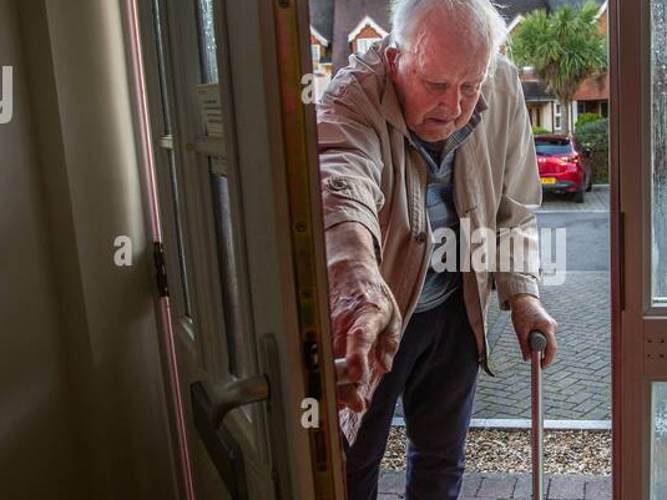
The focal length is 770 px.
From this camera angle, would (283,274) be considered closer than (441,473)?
Yes

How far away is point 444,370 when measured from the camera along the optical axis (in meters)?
2.16

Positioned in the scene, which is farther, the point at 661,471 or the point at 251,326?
the point at 661,471

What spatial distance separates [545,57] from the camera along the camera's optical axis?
38.2 feet

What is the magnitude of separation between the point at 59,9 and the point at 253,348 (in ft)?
2.62

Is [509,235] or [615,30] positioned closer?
[615,30]

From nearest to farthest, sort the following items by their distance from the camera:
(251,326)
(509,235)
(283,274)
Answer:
(283,274)
(251,326)
(509,235)

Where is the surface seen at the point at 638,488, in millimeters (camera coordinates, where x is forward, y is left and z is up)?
(1535, -658, -516)

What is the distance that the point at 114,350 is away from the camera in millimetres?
1611

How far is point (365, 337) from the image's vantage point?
1.43 metres

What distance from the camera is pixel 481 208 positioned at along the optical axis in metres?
2.05

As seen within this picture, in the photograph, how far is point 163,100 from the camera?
1.54 m

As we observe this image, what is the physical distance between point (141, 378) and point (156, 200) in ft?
1.21

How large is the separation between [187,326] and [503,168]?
1004 mm

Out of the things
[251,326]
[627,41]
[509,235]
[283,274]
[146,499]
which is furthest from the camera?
[509,235]

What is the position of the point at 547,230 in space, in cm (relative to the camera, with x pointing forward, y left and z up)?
(900, -260, 24)

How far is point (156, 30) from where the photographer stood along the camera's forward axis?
153 centimetres

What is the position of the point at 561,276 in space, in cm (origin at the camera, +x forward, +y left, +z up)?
(720, -223, -25)

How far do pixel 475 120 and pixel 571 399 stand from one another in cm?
274

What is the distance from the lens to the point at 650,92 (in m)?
1.44

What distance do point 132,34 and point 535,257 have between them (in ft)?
3.73

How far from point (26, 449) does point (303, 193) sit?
853 millimetres

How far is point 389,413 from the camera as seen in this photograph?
2082 mm
